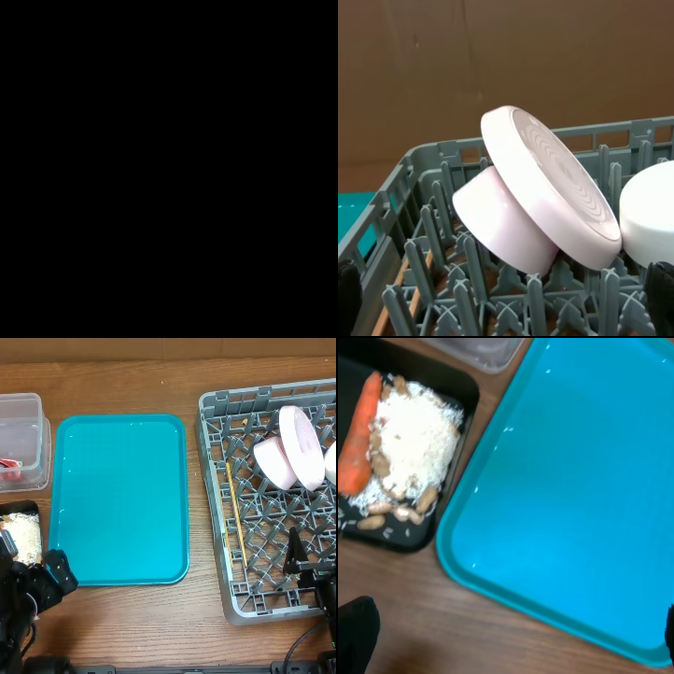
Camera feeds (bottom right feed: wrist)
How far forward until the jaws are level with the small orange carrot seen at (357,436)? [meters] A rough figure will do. 0.20
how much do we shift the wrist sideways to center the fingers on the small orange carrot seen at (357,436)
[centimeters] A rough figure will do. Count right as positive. -15
